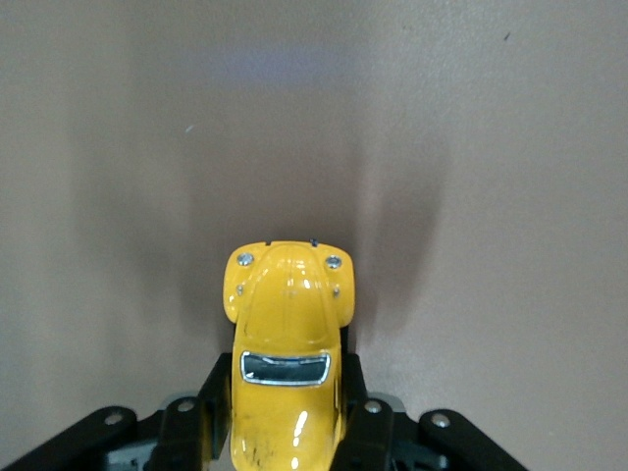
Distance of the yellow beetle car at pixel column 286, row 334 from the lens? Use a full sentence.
Relative to the camera, the yellow beetle car at pixel column 286, row 334 sits at a depth of 125 mm.

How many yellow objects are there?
Just one

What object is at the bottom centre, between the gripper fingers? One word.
Car

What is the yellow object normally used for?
It is a toy for playing with or collecting.

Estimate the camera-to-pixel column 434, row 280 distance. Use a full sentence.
Pixel column 434, row 280 appears at a camera distance of 145 mm.

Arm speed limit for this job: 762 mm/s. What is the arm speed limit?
762 mm/s

